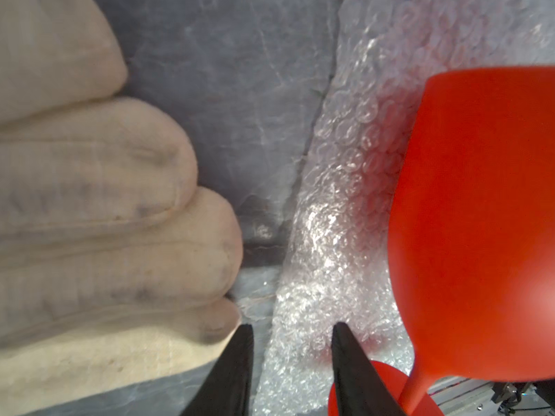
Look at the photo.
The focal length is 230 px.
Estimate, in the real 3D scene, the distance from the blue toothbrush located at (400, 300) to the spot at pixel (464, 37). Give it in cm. This image doesn't seem to have a blue toothbrush in it.
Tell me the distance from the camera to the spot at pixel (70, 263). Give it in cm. About 7.3 cm from the camera.
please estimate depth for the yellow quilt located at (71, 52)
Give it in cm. I don't see the yellow quilt anywhere in the frame.
